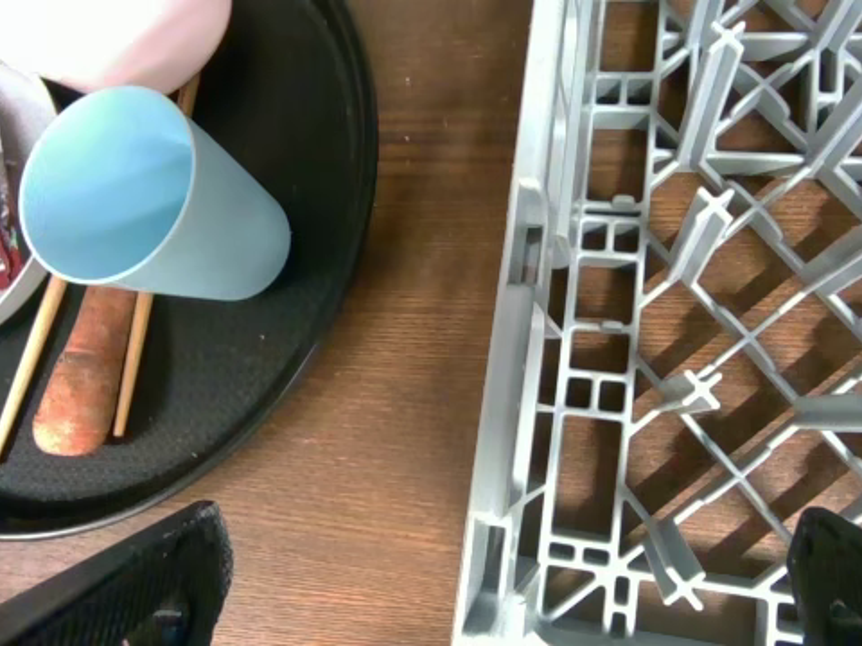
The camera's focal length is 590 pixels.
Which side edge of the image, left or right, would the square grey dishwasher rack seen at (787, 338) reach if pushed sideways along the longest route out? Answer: left
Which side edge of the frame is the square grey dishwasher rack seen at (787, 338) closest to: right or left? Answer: right
